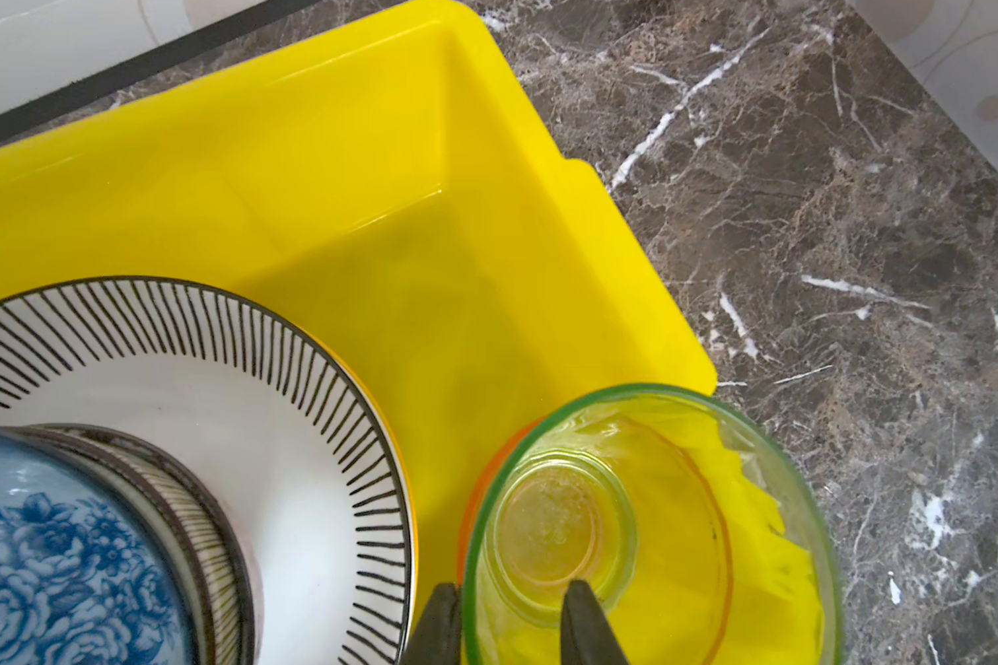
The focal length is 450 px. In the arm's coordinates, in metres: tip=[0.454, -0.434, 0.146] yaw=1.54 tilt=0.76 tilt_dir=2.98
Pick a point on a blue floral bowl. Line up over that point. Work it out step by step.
Blue floral bowl: at (55, 639)
Going straight down, the gripper lands at: (475, 549)
Error right in the picture ≈ -0.125 m
Error up in the picture ≈ -0.014 m
Picture right, in the arm's axes = (cos(yaw), sin(yaw)) = (cos(1.54), sin(1.54)) = (0.031, 1.000)
Picture up, in the arm's axes = (-sin(yaw), cos(yaw)) = (-1.000, 0.031)
Move = error right · picture right + error up · picture up = -0.125 · (0.031, 1.000) + (-0.014) · (-1.000, 0.031) = (0.010, -0.125) m
New position = tip + move = (0.454, -0.434) + (0.010, -0.125) = (0.464, -0.559) m
Length of the move = √(0.010² + (-0.125)²) = 0.125 m
Lined up before moving (within 0.02 m)? 0.125 ≥ 0.02, so no
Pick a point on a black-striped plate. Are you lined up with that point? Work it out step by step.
Black-striped plate: at (156, 358)
Going straight down, the gripper lands at: (475, 549)
Error right in the picture ≈ -0.130 m
Error up in the picture ≈ 0.073 m
Picture right, in the arm's axes = (cos(yaw), sin(yaw)) = (cos(1.54), sin(1.54)) = (0.031, 1.000)
Picture up, in the arm's axes = (-sin(yaw), cos(yaw)) = (-1.000, 0.031)
Move = error right · picture right + error up · picture up = -0.130 · (0.031, 1.000) + 0.073 · (-1.000, 0.031) = (-0.077, -0.128) m
New position = tip + move = (0.454, -0.434) + (-0.077, -0.128) = (0.377, -0.562) m
Length of the move = √((-0.077)² + (-0.128)²) = 0.149 m
Lined up (within 0.02 m)? 0.149 ≥ 0.02, so no
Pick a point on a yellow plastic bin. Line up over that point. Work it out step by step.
Yellow plastic bin: at (351, 179)
Going straight down, the gripper lands at: (475, 549)
Error right in the picture ≈ -0.062 m
Error up in the picture ≈ 0.152 m
Picture right, in the arm's axes = (cos(yaw), sin(yaw)) = (cos(1.54), sin(1.54)) = (0.031, 1.000)
Picture up, in the arm's axes = (-sin(yaw), cos(yaw)) = (-1.000, 0.031)
Move = error right · picture right + error up · picture up = -0.062 · (0.031, 1.000) + 0.152 · (-1.000, 0.031) = (-0.154, -0.057) m
New position = tip + move = (0.454, -0.434) + (-0.154, -0.057) = (0.300, -0.491) m
Length of the move = √((-0.154)² + (-0.057)²) = 0.164 m
Lined up before moving (within 0.02 m)? 0.164 ≥ 0.02, so no
